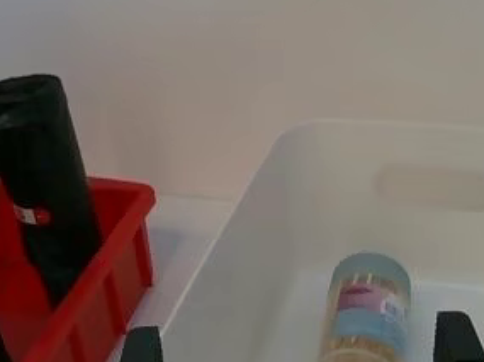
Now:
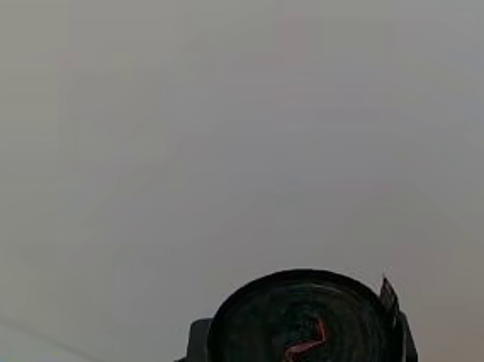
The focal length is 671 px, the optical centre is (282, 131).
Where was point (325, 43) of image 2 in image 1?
out of view
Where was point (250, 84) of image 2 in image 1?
out of view
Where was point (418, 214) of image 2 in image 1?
out of view
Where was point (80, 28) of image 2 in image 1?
out of view
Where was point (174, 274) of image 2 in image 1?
out of view
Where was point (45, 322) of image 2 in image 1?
out of view
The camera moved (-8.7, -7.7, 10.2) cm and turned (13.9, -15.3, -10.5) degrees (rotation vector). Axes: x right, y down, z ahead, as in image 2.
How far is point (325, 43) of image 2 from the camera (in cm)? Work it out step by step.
Match in image 1: out of view, so can't triangulate
Depth ≈ 44.1 cm
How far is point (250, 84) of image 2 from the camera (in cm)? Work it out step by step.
Match in image 1: out of view, so can't triangulate
Depth ≈ 47.6 cm
